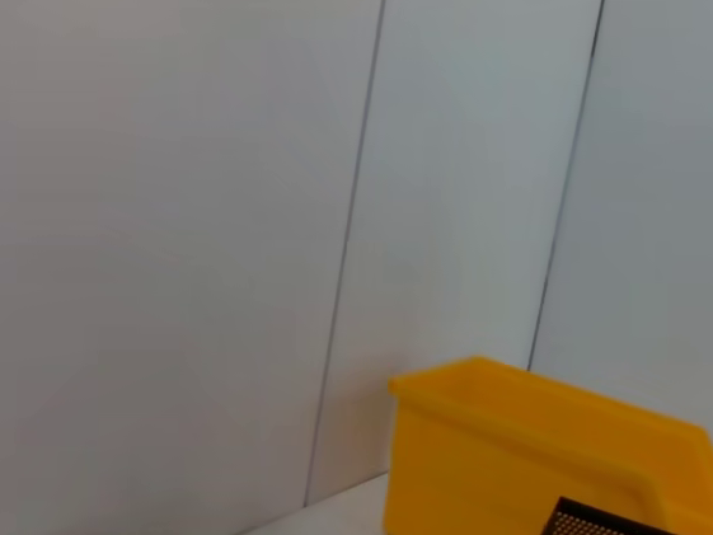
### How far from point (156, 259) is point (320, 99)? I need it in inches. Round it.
6

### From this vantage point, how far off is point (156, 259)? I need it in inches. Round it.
16

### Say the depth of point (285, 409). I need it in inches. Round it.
22

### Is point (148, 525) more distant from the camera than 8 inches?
yes

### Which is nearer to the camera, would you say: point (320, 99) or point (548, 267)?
point (320, 99)

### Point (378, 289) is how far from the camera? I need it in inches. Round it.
24

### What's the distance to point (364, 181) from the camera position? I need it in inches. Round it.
22

